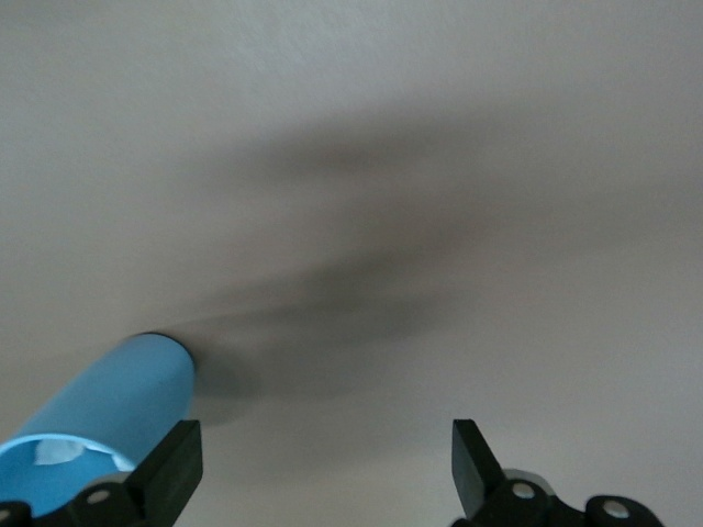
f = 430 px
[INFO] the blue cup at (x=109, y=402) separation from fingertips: 5.2 inches
